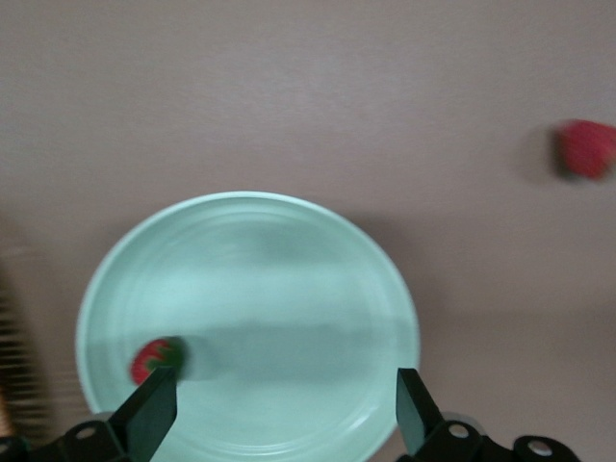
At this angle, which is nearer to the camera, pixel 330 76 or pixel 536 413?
pixel 330 76

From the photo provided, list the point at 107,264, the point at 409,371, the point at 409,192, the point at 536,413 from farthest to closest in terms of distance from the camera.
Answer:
the point at 536,413 → the point at 409,192 → the point at 107,264 → the point at 409,371

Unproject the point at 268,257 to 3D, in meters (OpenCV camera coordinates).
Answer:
(-0.026, 0.014, 0.228)

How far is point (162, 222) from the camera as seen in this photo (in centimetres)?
20.5

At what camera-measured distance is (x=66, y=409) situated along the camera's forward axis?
0.245 metres

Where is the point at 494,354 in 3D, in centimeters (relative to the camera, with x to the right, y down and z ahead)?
(12.4, 8.1, 25.0)

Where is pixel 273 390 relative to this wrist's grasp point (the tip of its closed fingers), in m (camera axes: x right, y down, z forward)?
(-0.014, 0.039, 0.079)

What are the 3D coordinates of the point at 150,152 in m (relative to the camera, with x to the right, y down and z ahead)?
(-0.094, -0.049, 0.219)

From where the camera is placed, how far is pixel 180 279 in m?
0.228

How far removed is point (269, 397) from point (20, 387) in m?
0.162

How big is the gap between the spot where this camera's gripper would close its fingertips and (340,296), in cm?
7.9

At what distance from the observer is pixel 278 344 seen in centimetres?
23.8

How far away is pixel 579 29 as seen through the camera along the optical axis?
0.705ft

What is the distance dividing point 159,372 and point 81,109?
0.532 ft

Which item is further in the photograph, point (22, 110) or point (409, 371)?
point (22, 110)

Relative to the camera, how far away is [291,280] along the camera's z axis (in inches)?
9.11

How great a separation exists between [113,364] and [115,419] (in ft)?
0.417

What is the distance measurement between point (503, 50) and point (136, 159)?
0.737 ft

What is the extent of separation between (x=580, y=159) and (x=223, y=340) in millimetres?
245

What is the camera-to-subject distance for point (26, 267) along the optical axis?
0.746 ft

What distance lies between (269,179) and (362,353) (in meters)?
0.125

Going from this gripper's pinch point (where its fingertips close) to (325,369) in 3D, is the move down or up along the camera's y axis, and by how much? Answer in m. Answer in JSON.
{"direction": "down", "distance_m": 0.025}

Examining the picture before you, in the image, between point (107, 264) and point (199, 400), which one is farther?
point (199, 400)

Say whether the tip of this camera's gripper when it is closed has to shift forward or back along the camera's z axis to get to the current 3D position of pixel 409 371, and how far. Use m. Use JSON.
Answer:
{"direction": "back", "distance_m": 0.019}

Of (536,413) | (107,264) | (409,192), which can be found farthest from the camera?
(536,413)

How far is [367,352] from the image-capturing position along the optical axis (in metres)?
0.239

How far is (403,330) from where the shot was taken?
0.224m
